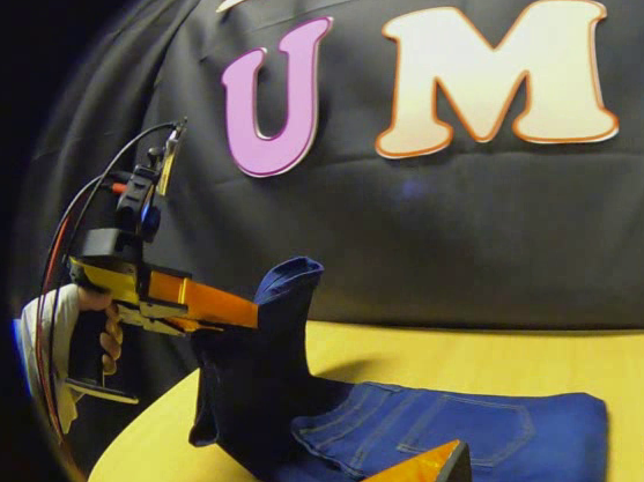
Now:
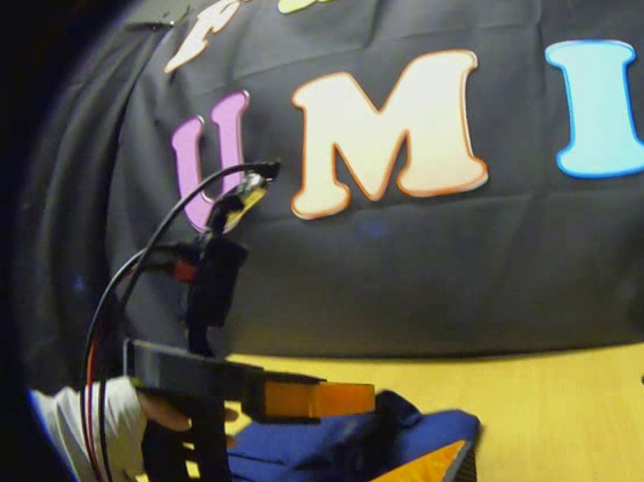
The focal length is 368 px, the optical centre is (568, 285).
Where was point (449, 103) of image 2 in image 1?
[575, 50]
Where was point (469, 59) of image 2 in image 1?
[597, 9]
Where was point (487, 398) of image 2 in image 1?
[597, 374]
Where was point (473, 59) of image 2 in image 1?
[601, 10]
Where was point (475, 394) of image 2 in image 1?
[584, 370]
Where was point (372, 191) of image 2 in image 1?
[482, 133]
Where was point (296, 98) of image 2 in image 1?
[388, 29]
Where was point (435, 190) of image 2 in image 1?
[557, 138]
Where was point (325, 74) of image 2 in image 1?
[425, 7]
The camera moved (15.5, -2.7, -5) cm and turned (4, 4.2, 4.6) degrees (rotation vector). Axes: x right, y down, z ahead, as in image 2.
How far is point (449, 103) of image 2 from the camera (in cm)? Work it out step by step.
In image 1: (575, 50)
Lens distortion: too large to triangulate
Estimated depth: about 55.2 cm
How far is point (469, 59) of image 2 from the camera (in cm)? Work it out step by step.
In image 1: (597, 9)
Lens distortion: too large to triangulate
Estimated depth: about 53.3 cm
